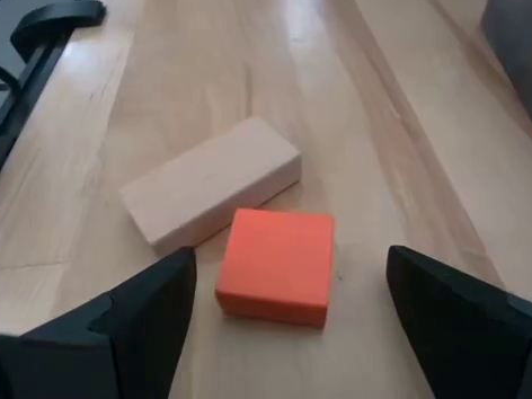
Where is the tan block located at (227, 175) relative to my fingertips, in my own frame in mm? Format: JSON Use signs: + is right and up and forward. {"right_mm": -21, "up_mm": 17, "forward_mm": 30}
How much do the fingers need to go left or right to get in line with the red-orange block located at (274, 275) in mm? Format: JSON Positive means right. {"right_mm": -5}
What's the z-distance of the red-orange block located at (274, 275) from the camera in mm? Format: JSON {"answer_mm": 104}
